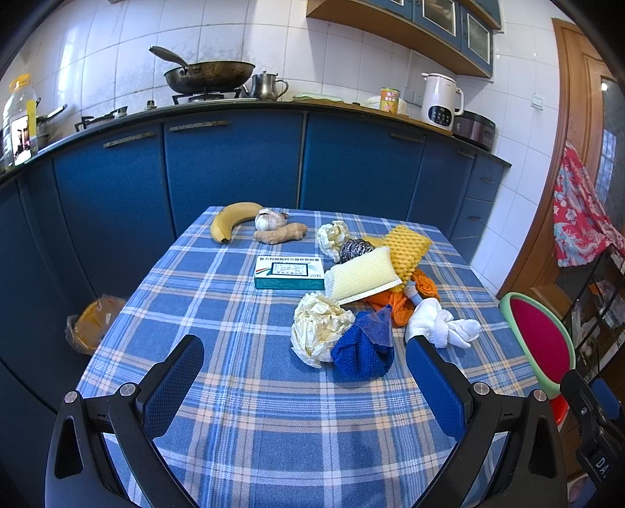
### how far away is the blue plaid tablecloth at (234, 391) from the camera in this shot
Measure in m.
0.189 m.

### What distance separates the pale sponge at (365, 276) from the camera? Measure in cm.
27.2 cm.

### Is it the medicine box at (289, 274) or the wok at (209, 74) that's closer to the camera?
The medicine box.

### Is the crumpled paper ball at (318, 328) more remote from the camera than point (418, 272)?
No.

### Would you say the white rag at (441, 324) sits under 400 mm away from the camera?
Yes.

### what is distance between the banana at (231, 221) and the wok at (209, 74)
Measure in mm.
537 mm.

